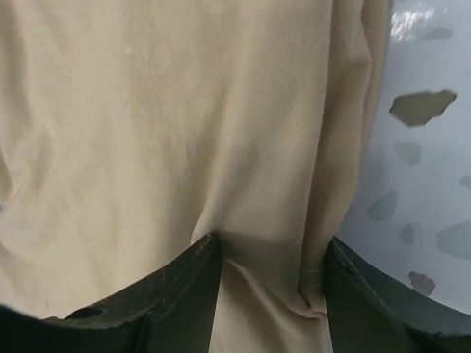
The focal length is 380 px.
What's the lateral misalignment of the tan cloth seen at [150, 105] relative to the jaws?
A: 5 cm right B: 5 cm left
B
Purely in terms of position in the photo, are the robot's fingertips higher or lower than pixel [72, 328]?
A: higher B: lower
A
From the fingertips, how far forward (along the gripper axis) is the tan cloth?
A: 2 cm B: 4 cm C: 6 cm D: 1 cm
B
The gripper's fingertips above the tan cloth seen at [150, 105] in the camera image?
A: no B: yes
A
